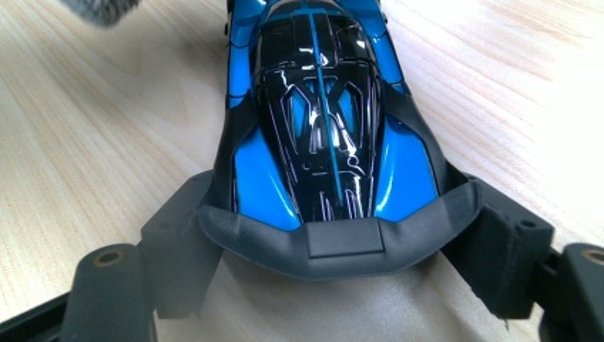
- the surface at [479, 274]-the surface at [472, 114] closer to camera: the surface at [479, 274]
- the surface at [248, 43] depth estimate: 9.9 cm
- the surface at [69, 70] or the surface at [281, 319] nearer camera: the surface at [281, 319]
